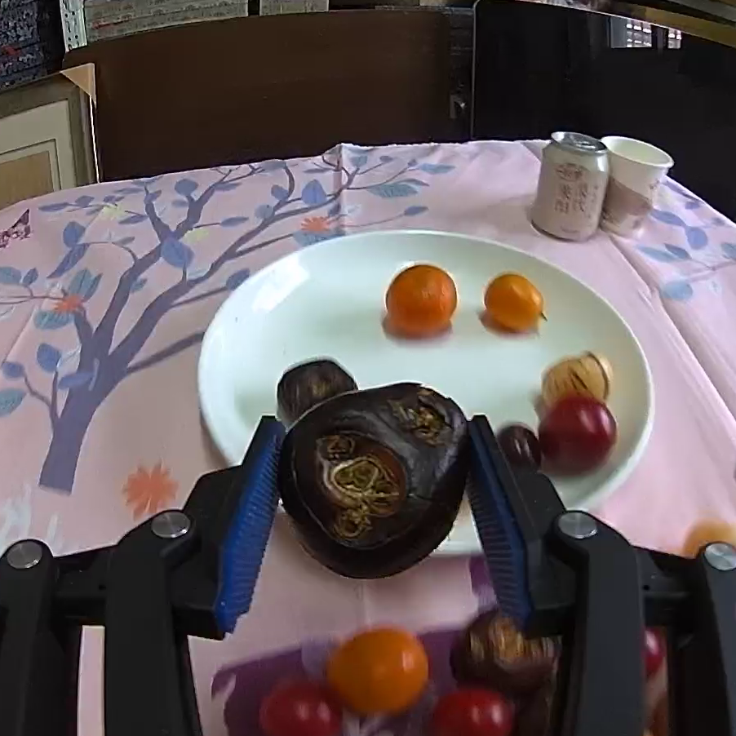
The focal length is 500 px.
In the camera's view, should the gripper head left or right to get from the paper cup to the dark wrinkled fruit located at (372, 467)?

Left.

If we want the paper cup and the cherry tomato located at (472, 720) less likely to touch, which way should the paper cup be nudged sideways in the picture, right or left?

Right.

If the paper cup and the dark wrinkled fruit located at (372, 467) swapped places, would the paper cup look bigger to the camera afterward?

Yes.

